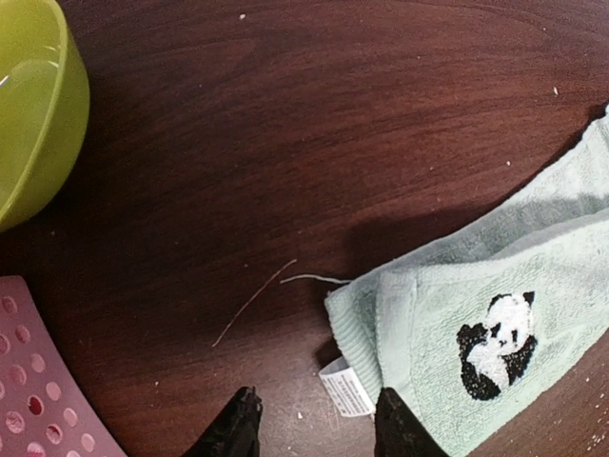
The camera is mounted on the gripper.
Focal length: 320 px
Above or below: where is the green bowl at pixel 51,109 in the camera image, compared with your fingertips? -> The green bowl at pixel 51,109 appears above the fingertips in the camera image.
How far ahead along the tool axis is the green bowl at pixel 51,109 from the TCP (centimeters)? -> 2.3 centimeters or so.
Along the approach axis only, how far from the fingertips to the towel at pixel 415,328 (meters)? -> About 0.038 meters.
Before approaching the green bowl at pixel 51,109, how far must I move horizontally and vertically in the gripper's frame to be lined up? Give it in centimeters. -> Go 8.8 centimeters to the left and 9.4 centimeters up.
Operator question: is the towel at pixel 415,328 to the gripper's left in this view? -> No.
